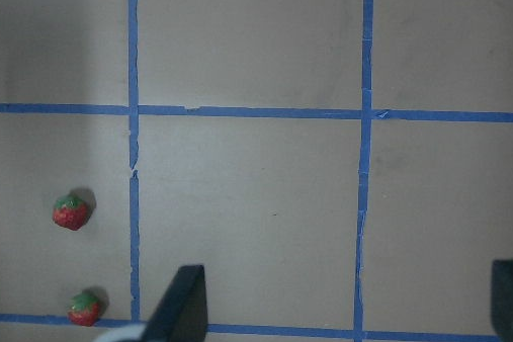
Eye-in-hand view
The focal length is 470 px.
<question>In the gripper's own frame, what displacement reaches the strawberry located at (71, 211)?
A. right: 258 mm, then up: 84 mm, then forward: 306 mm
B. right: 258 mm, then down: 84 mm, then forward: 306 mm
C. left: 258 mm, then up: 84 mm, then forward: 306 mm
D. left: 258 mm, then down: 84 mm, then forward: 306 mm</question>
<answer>D.</answer>
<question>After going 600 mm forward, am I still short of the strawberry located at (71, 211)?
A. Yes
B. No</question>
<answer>B.</answer>
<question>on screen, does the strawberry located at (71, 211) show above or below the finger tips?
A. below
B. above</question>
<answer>B.</answer>
